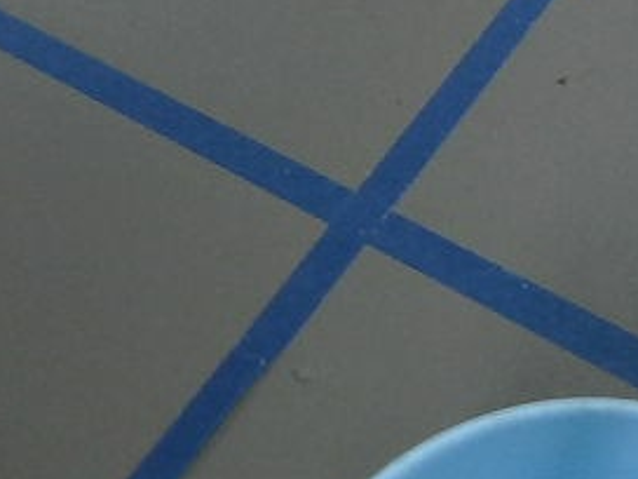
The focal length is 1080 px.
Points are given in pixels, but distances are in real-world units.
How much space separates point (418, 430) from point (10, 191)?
0.385 feet

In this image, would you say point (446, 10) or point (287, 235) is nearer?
point (287, 235)

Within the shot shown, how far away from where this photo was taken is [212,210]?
259mm

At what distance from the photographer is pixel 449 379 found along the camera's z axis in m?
0.226

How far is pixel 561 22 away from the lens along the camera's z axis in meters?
0.268

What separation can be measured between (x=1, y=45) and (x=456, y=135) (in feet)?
0.410

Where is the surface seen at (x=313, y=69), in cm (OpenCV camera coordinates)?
(-0.1, -4.3, 27.5)

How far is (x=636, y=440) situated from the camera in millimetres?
135

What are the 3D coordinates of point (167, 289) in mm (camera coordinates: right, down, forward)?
(-33, 11, 250)

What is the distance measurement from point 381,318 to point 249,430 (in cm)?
3.6

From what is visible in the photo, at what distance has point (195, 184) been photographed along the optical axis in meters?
0.264

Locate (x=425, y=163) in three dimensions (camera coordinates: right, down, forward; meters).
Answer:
(0.025, -0.018, 0.255)

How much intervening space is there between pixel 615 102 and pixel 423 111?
47mm

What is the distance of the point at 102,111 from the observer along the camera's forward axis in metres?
0.281

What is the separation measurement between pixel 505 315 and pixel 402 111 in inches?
2.40

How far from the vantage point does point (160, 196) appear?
264 millimetres

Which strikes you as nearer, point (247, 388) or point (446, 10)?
point (247, 388)

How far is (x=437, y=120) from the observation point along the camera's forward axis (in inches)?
10.23

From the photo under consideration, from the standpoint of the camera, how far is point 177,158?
0.268 m

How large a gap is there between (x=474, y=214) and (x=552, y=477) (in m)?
0.105
